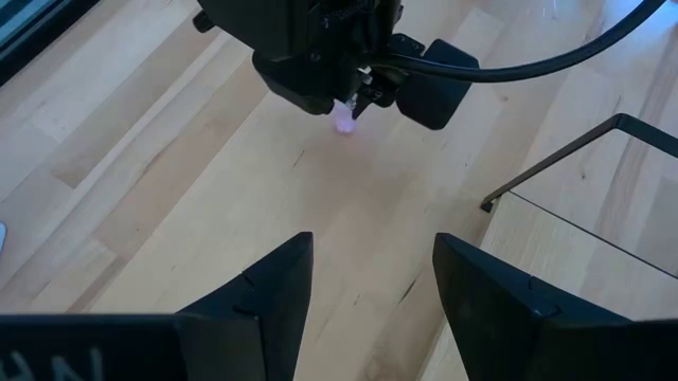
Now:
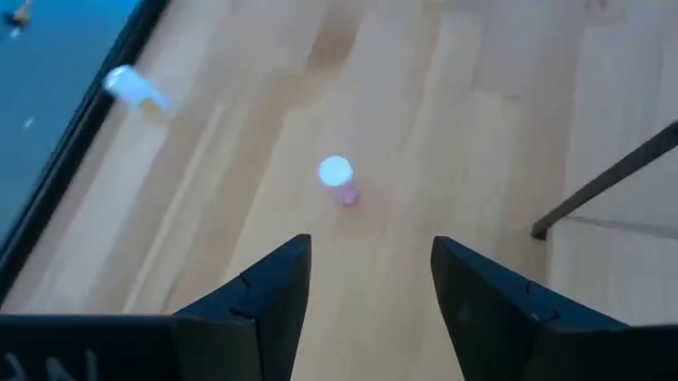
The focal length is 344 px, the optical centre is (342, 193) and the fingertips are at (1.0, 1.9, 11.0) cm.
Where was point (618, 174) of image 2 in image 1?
[555, 158]
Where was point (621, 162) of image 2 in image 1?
[564, 147]
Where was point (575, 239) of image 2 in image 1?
[511, 215]
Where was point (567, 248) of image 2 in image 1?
[503, 218]
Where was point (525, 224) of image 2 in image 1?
[479, 196]
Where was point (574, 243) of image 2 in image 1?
[509, 218]
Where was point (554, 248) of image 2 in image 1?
[495, 215]
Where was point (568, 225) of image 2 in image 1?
[509, 202]
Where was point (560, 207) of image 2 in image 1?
[508, 184]
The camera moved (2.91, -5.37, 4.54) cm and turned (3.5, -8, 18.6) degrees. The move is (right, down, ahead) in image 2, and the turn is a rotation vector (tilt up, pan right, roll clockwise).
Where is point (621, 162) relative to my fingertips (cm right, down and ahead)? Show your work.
In image 1: (564, 147)
Lens distortion: small
Without the rotation = (564, 147) rotated by (-3.5, 8, -18.6) degrees = (608, 82)
Disparity in y = 82 − 162 = -80 px
Pixels from centre = 82 − 193 = -111 px
Depth = (focal length × move down − pixels from centre × move ahead) ÷ disparity = (344 × (-5.37) − (-111) × 4.54) ÷ (-80) = (-1847.28 − (-503.94)) ÷ (-80) = -1343.34 ÷ (-80) = 16.8 cm
Right of the camera ≈ 13.8 cm
Down from the camera ≈ -1.6 cm
From the fingertips = (right, down, depth) − fingertips = (13.8, -1.6, 16.8) − (1.0, 1.9, 11.0) = (12.8, -3.5, 5.8) cm
Is that point where the fingertips would close? no
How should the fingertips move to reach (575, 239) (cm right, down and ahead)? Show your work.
In image 1: (511, 215)
Lens distortion: small
Without the rotation = (511, 215) rotated by (-3.5, 8, -18.6) degrees = (576, 170)
Disparity in y = 170 − 239 = -69 px
Pixels from centre = 170 − 193 = -23 px
Depth = (focal length × move down − pixels from centre × move ahead) ÷ disparity = (344 × (-5.37) − (-23) × 4.54) ÷ (-69) = (-1847.28 − (-104.42)) ÷ (-69) = -1742.86 ÷ (-69) = 25.3 cm
Right of the camera ≈ 17.4 cm
Down from the camera ≈ 3.4 cm
From the fingertips = (right, down, depth) − fingertips = (17.4, 3.4, 25.3) − (1.0, 1.9, 11.0) = (16.4, 1.5, 14.3) cm
Is that point where the fingertips would close? no
